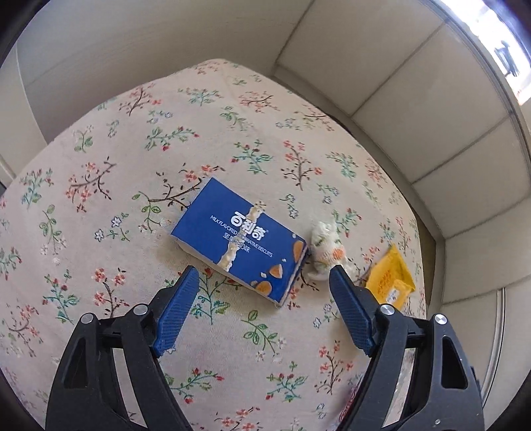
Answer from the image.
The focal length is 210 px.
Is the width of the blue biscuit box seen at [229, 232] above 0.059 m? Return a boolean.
True
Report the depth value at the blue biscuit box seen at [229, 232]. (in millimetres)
146 mm
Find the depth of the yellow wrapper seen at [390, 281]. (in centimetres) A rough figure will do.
20 cm
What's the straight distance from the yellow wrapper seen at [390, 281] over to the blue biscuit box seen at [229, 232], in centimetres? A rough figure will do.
19 cm
